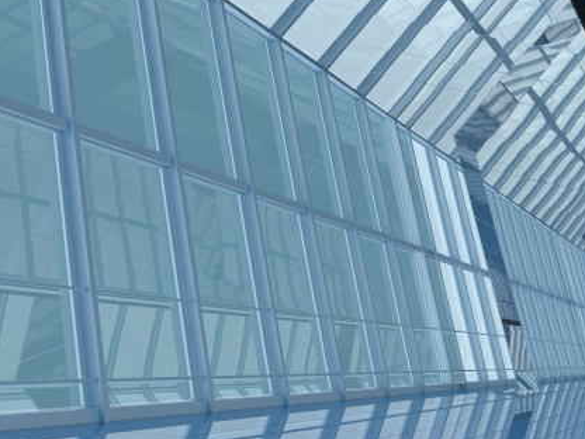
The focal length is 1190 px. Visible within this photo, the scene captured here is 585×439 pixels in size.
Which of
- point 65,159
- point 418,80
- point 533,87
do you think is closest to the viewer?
point 65,159

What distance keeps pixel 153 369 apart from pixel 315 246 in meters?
19.0

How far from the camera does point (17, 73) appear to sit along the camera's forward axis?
135 feet

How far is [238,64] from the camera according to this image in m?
37.4

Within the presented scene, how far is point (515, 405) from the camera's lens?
16.8 m

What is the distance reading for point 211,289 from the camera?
110 ft

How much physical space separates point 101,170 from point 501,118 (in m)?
21.2

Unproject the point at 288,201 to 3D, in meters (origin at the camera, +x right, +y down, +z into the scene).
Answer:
(-0.04, -0.24, 15.18)

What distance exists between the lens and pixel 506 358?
69.6ft

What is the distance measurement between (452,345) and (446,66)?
79.3ft

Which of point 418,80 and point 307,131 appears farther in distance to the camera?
point 307,131

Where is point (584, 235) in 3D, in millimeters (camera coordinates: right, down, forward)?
(9372, 510, 39140)

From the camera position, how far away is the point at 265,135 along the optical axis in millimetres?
35626

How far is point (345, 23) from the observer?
13.8m

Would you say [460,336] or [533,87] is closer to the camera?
[533,87]

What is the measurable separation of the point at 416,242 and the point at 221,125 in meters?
15.6

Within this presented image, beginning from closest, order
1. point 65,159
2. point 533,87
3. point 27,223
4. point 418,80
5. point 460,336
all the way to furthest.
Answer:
point 65,159 → point 533,87 → point 418,80 → point 460,336 → point 27,223

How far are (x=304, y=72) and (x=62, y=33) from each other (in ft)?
90.8

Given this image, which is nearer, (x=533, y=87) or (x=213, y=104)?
(x=533, y=87)

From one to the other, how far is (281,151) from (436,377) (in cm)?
783

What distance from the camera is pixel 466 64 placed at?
47.2ft

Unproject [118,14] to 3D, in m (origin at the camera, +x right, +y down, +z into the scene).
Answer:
(-5.85, -6.76, 40.04)

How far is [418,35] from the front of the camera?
528 inches
